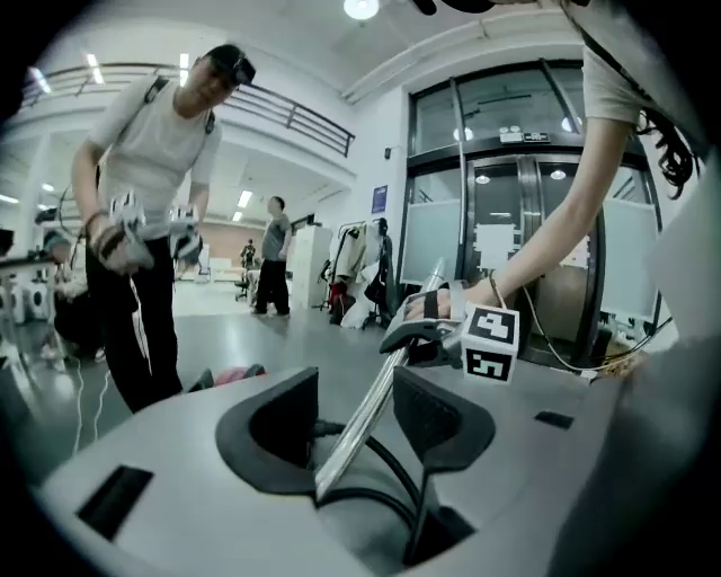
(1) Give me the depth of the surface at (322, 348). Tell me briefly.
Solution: It's roughly 1.67m from the lens.
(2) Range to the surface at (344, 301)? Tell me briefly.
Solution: Somewhere near 2.41m.
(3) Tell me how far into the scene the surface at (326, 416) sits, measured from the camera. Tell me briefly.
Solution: I'd say 0.83m.
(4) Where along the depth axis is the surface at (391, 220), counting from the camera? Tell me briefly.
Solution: I'd say 2.53m.
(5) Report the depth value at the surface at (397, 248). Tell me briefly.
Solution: Estimated at 2.71m.
